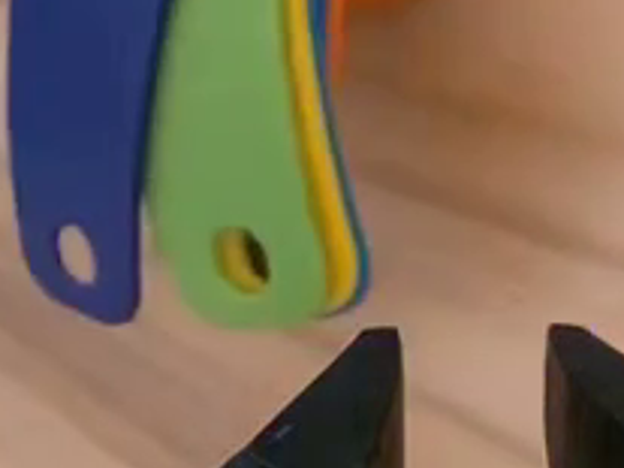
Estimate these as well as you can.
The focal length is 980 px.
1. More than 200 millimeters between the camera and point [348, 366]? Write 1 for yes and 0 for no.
0
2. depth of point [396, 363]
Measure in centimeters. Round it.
9 centimeters.
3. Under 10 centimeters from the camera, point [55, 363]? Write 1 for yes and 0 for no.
0
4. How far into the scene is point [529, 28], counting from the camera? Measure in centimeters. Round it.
19 centimeters.
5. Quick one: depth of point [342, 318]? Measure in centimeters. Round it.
21 centimeters.
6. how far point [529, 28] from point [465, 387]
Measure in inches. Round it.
3 inches.
